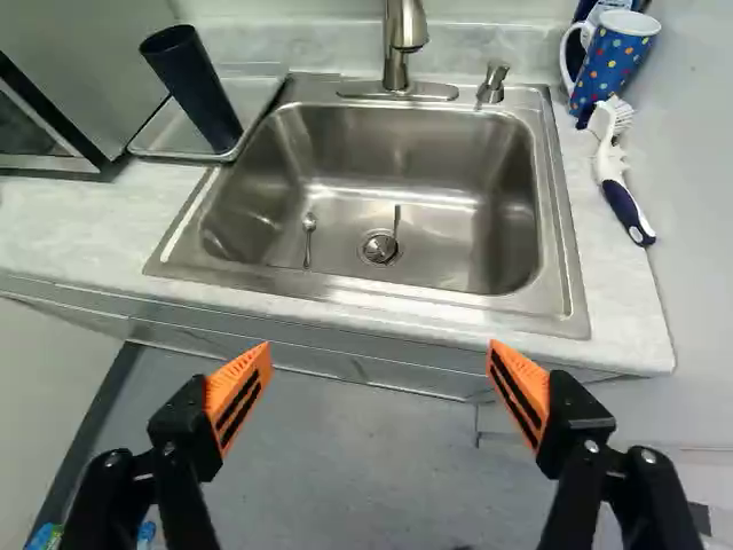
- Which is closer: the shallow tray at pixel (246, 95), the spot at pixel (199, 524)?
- the spot at pixel (199, 524)
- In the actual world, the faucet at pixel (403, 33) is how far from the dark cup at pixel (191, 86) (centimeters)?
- approx. 33.9 centimeters
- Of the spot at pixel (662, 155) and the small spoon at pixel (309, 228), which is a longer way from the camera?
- the small spoon at pixel (309, 228)
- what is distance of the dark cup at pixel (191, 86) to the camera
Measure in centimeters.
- approx. 42.5 centimeters
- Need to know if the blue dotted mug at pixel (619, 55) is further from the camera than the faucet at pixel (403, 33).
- yes
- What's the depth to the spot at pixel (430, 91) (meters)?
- approx. 0.566 meters
